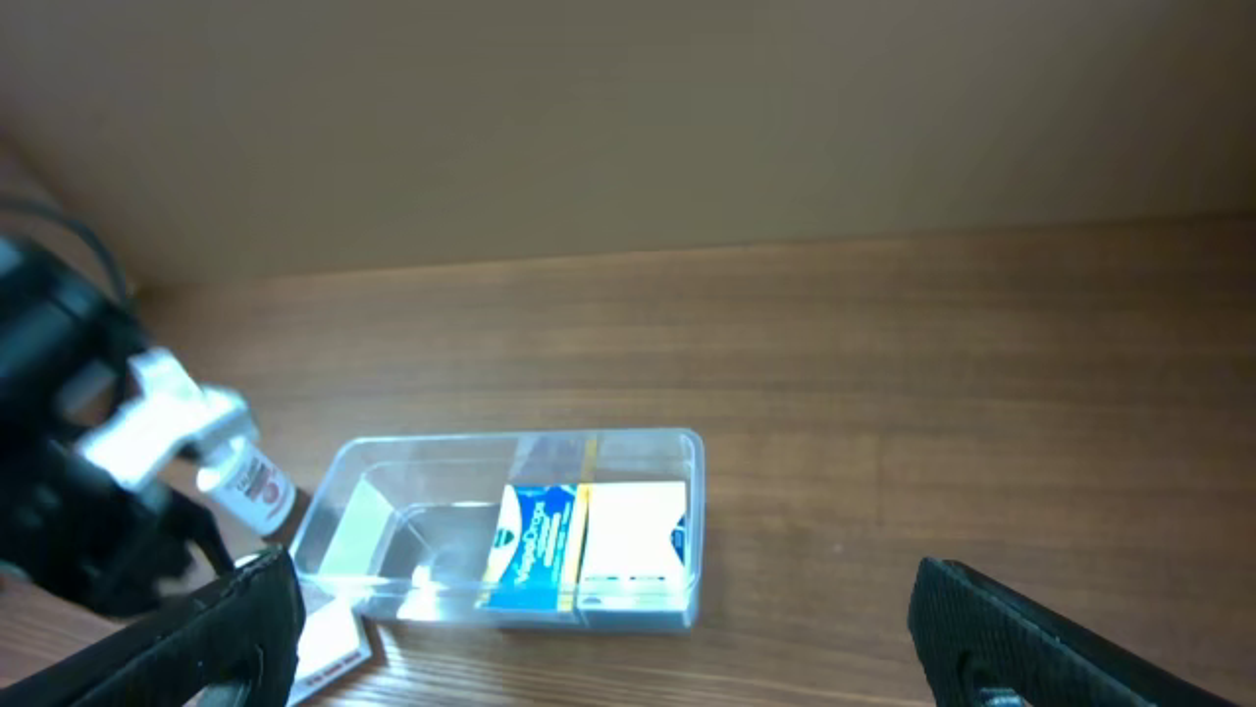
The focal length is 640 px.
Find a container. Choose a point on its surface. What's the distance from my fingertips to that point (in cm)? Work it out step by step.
Where the fingertips would meet: at (620, 585), depth ~ 9.5 cm
Container: at (434, 507), depth ~ 60.9 cm
Forward = object depth - fingertip depth = 60.9 - 9.5 = 51.4 cm
Right of the fingertips ~ -17.9 cm
Down from the fingertips ~ 11.5 cm
Total distance = sqrt(forward**2 + right**2 + down**2) = sqrt(51.4**2 + (-17.9)**2 + 11.5**2) = 55.6 cm
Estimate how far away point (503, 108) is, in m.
0.708
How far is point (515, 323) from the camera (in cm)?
78.1
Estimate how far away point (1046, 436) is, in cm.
53.5
